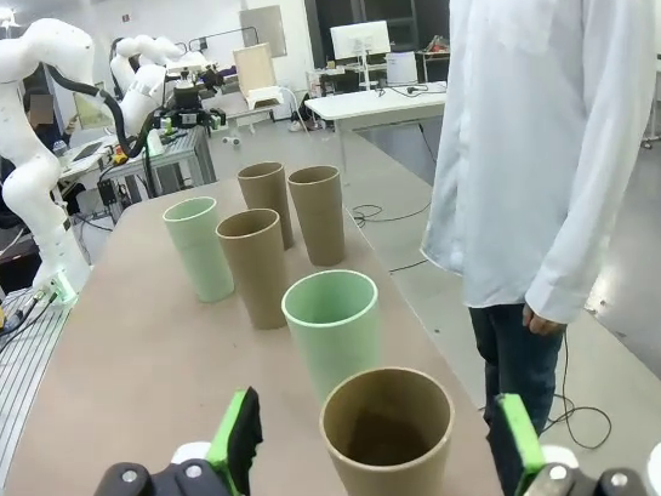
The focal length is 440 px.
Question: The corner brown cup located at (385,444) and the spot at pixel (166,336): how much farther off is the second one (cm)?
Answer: 31.3

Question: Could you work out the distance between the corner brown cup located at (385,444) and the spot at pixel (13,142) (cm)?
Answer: 109.0

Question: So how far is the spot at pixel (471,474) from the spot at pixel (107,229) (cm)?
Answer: 276.3

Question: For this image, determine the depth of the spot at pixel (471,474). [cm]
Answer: 36.4

